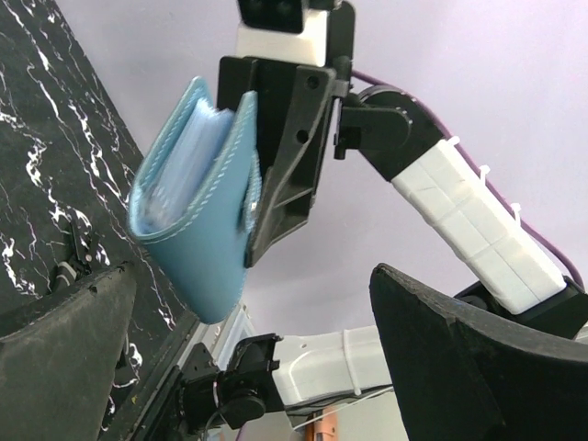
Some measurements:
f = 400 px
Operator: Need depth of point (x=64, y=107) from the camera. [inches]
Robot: 20.1
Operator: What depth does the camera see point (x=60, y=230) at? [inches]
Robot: 16.6
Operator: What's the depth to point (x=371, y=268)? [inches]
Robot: 28.5
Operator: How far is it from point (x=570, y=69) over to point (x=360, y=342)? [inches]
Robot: 18.9
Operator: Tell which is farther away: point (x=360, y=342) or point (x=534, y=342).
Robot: point (x=360, y=342)
